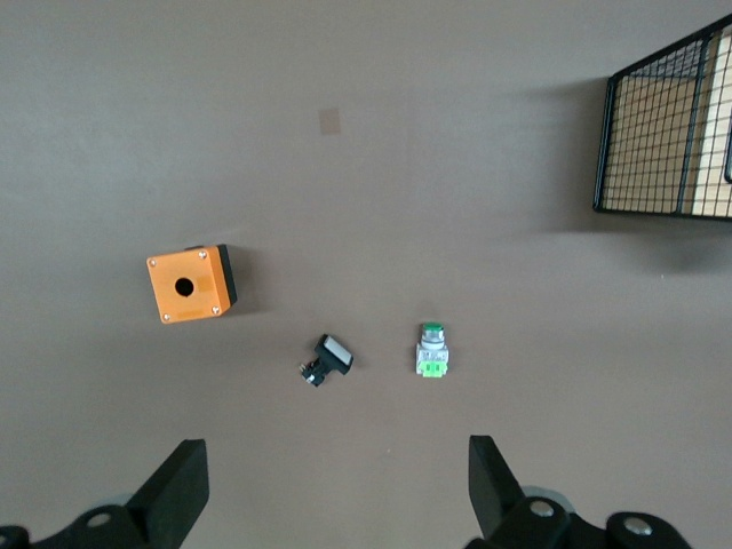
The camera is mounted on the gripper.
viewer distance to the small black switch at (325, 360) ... 21.3 inches.
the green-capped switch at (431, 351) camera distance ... 21.7 inches.
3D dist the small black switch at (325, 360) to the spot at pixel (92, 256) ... 12.7 inches.
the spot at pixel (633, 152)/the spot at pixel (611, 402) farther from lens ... The spot at pixel (611, 402).
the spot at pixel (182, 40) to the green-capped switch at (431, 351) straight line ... 18.5 inches.
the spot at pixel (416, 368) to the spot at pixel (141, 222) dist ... 15.3 inches.
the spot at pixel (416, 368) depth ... 22.0 inches.
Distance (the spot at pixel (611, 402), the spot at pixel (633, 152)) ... 12.7 inches.
